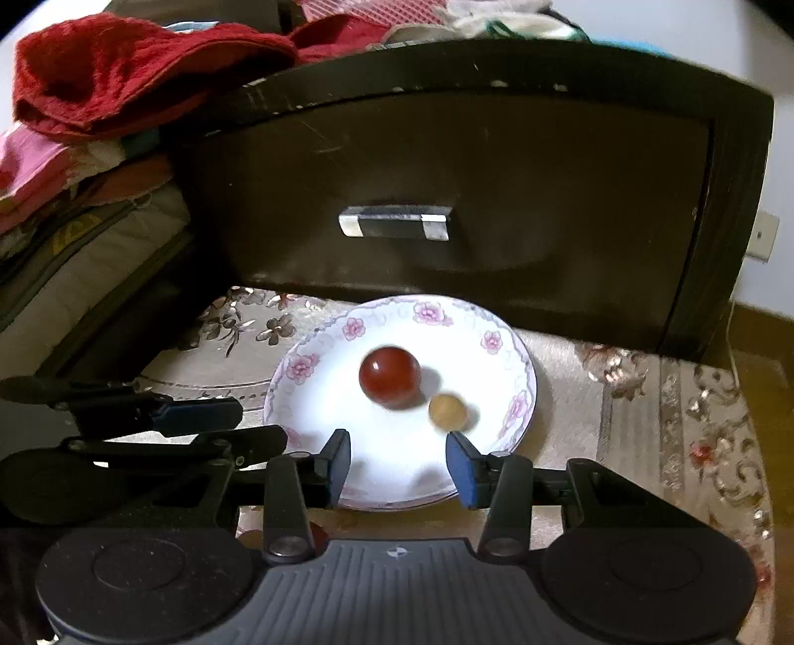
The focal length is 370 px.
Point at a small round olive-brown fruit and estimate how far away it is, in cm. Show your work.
Location: (447, 411)
Opposite edges: (429, 412), (467, 412)
Size in pixels = 467 - 429 = 38 px
Actual size ≈ 2.5 cm
Depth = focal length × actual size / size in pixels = 370 × 2.5 / 38 = 24.3 cm
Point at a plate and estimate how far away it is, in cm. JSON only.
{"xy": [470, 354], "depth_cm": 27.0}
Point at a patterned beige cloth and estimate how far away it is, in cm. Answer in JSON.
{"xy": [668, 424], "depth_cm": 20.2}
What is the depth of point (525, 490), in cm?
7.6
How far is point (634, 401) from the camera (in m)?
0.223
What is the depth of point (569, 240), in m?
0.233
